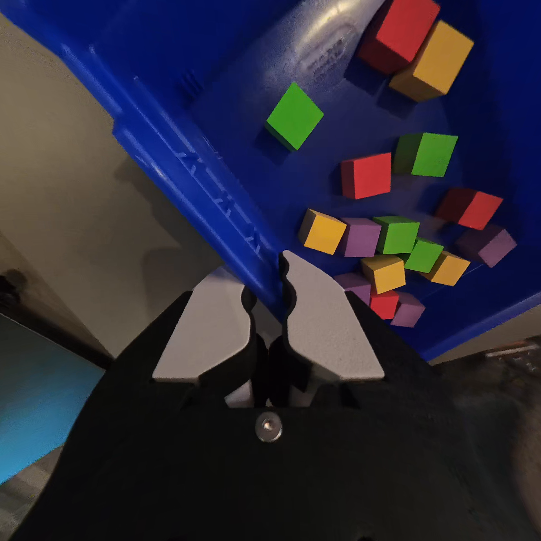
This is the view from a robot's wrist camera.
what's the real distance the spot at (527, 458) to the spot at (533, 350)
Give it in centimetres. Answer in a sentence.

Between the spot at (527, 458) and the spot at (533, 350), the distance is 15.6 cm.

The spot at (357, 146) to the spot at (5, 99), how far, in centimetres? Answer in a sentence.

The vector from the spot at (357, 146) to the spot at (5, 99) has a length of 22.7 cm.

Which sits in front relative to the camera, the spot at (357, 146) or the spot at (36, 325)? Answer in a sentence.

When the spot at (357, 146) and the spot at (36, 325) are compared by distance to the camera, the closer is the spot at (357, 146).

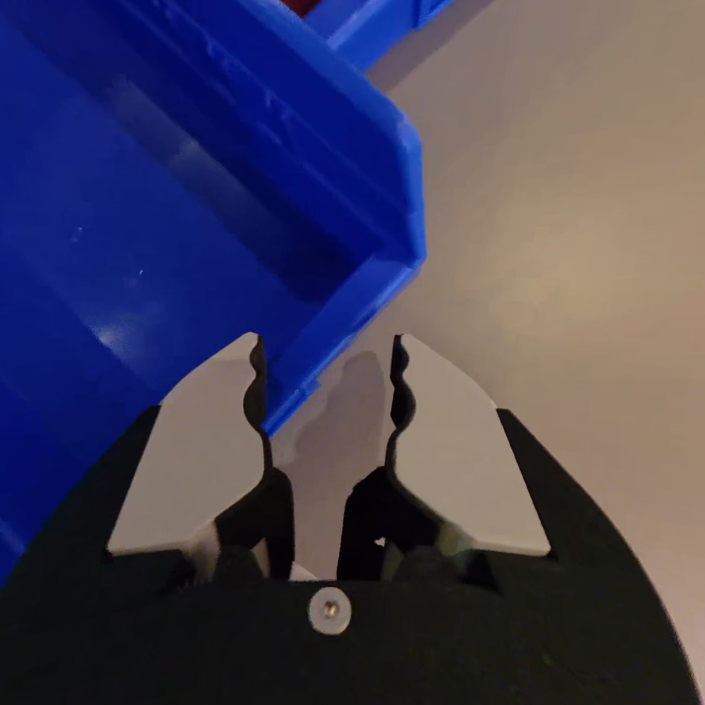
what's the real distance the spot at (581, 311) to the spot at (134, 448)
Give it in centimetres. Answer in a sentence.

Between the spot at (581, 311) and the spot at (134, 448), the distance is 18.3 cm.

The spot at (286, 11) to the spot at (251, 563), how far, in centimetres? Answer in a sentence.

The vector from the spot at (286, 11) to the spot at (251, 563) has a length of 12.0 cm.

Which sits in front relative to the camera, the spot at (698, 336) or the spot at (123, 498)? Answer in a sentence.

When the spot at (698, 336) and the spot at (123, 498) are compared by distance to the camera, the closer is the spot at (123, 498).

